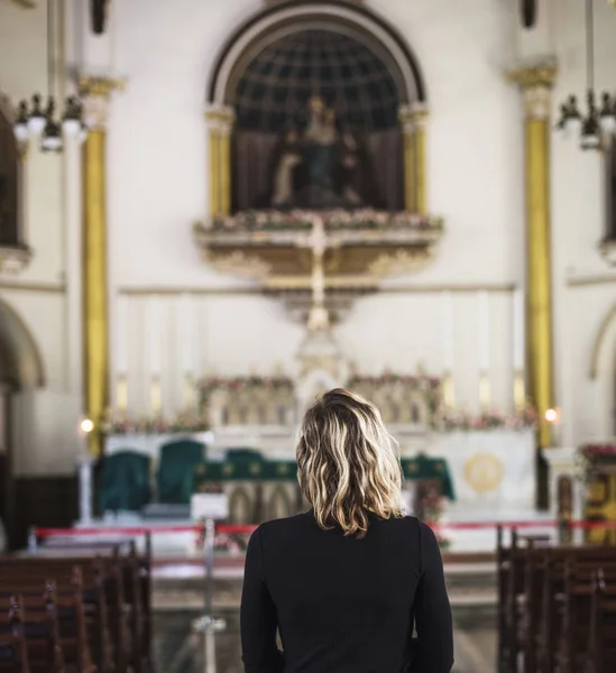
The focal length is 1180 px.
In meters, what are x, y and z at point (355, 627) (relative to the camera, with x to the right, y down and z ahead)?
(0.10, 0.62, 2.51)

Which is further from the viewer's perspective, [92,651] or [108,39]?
[108,39]

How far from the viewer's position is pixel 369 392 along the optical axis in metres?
14.9

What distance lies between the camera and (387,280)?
15.9 m

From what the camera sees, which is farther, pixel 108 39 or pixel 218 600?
pixel 108 39

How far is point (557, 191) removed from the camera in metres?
15.6

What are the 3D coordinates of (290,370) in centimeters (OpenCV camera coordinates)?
(-24, 46, 1578)

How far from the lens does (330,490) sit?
2.48m

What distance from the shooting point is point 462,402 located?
620 inches

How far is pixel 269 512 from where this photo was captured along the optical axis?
12.2m

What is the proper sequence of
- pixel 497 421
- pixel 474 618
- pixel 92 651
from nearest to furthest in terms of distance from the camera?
pixel 92 651 → pixel 474 618 → pixel 497 421

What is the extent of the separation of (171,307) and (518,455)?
5.04 meters

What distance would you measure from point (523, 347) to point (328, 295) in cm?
269

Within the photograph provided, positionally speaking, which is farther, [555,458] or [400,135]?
[400,135]

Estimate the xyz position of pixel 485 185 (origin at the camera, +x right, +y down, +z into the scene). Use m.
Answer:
(2.40, -2.05, 15.93)

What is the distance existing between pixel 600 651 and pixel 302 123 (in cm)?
1206

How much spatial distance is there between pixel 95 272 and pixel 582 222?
20.9 feet

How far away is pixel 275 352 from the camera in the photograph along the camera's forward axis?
52.1 ft

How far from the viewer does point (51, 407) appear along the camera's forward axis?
14984mm

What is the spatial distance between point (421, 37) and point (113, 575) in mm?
10833

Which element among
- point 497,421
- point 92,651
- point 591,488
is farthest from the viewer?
point 497,421

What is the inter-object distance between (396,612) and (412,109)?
13868mm

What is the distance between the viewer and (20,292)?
14.6 m
